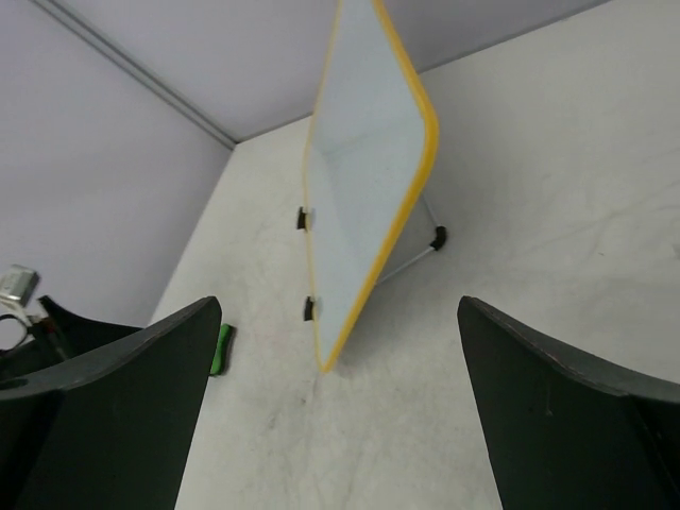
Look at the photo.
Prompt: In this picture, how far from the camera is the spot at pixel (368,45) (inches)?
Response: 13.1 inches

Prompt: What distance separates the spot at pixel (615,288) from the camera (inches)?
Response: 11.6 inches

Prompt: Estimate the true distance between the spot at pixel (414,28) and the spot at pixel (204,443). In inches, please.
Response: 24.3 inches

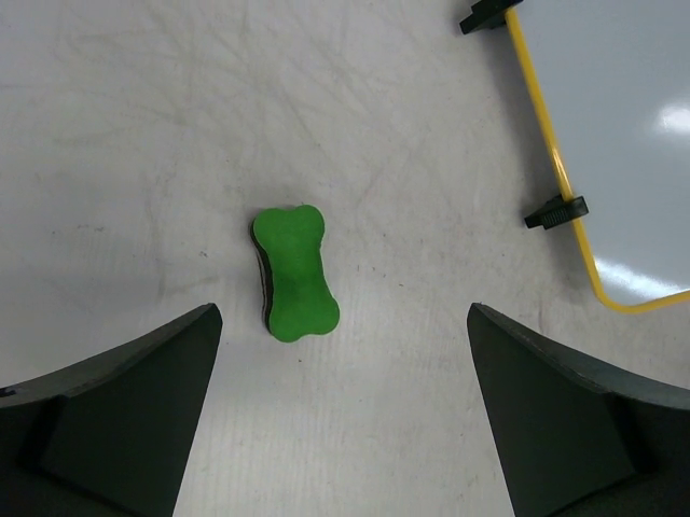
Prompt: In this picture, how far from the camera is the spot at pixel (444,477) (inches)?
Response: 11.1 inches

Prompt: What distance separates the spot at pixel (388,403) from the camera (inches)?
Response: 10.5 inches

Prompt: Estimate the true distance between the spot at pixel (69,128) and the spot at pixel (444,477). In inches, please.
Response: 11.8 inches

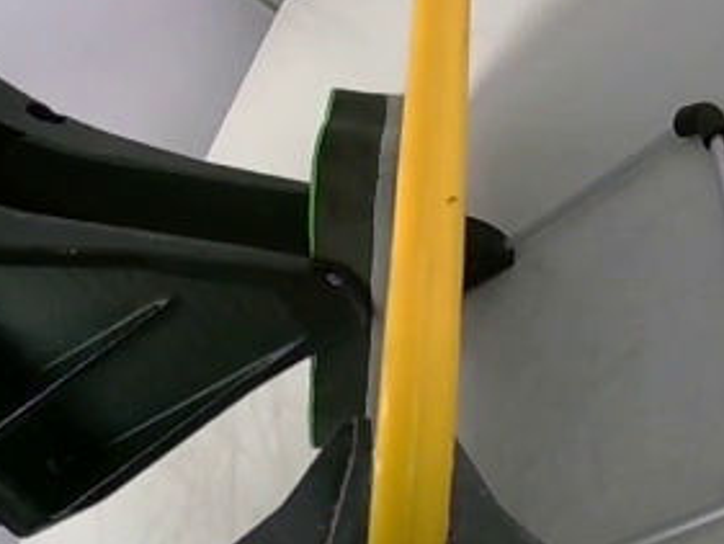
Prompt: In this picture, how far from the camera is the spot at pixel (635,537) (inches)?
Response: 11.7 inches

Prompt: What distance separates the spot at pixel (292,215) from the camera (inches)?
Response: 8.5 inches

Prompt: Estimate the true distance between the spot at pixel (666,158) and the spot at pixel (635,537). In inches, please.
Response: 5.7 inches

